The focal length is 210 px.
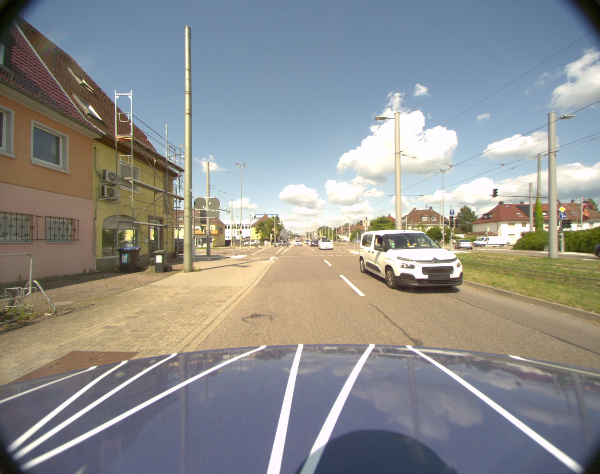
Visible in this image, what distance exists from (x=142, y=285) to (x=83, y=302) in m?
1.93

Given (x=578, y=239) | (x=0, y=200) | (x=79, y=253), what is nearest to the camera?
(x=0, y=200)

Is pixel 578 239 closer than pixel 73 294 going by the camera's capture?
No

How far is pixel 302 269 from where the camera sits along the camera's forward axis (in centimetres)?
1083

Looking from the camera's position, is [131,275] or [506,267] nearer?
[131,275]

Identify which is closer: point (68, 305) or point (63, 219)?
point (68, 305)

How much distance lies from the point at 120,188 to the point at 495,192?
29.8m

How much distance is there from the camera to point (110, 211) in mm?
10246

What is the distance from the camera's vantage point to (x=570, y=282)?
6958 mm

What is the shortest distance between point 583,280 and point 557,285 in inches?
81.8

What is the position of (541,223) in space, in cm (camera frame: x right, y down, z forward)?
(3106, -207, 2724)

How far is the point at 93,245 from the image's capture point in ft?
30.6

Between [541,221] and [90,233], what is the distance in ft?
145

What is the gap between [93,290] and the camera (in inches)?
252

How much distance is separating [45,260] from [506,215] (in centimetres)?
7683

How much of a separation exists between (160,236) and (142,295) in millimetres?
9226

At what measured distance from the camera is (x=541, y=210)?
27327 millimetres

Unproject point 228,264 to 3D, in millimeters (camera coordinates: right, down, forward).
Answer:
(-4582, 1590, 13214)

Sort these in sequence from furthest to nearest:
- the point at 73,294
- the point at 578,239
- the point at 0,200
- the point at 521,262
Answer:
the point at 578,239 → the point at 521,262 → the point at 0,200 → the point at 73,294

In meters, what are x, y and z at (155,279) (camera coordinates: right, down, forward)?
(-5.71, 1.56, 8.28)

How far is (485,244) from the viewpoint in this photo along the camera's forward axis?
4346 centimetres

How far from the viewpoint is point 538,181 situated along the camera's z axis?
27474 millimetres

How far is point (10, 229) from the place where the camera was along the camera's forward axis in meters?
6.81
